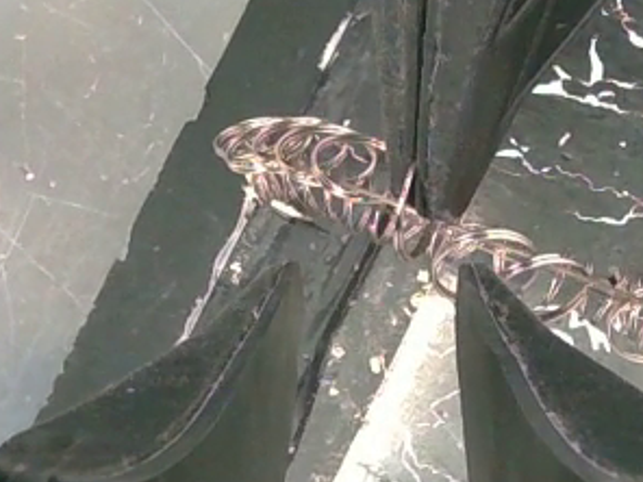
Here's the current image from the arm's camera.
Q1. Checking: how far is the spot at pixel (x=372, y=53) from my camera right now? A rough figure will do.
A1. 0.42 metres

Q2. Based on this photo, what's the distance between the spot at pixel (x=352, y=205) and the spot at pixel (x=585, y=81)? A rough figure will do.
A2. 0.24 metres

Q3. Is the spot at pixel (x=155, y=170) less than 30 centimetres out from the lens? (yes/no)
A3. No

